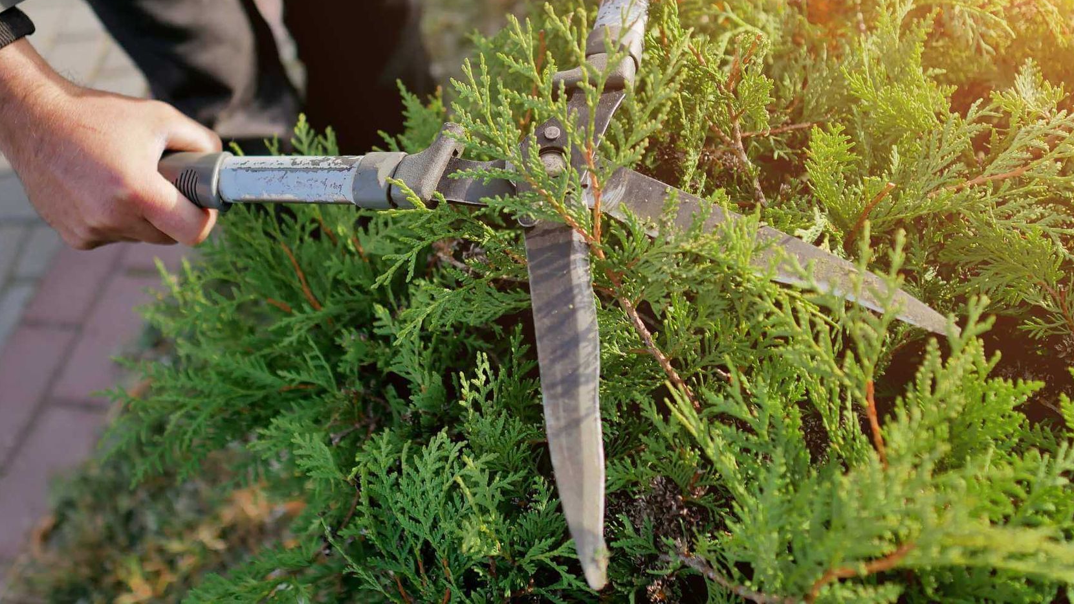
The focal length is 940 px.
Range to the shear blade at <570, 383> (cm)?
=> Approx. 54.8 centimetres
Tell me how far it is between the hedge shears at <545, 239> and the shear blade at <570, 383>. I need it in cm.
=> Approx. 9.4 centimetres
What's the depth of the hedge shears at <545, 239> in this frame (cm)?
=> Approx. 58.8 centimetres
